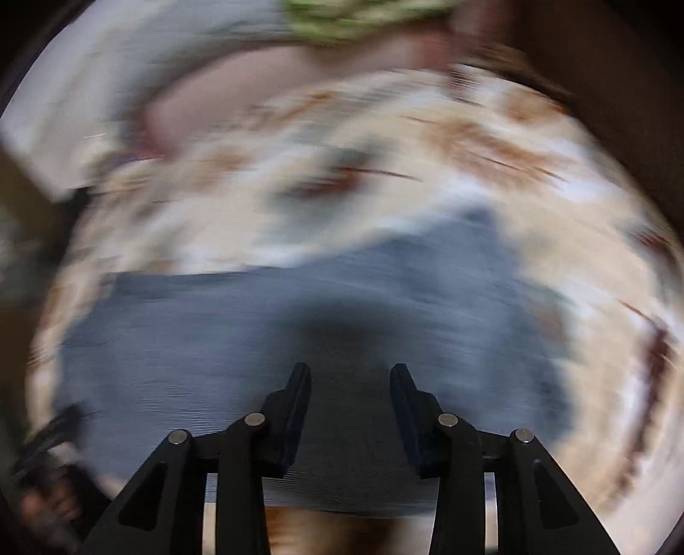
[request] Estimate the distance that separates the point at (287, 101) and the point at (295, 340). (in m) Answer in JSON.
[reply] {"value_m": 0.491}
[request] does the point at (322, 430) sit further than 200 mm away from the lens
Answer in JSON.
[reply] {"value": false}
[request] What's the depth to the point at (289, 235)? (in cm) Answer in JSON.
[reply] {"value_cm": 23.2}
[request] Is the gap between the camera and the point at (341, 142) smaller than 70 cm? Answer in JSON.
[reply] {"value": true}
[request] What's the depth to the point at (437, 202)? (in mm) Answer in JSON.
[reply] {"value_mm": 205}
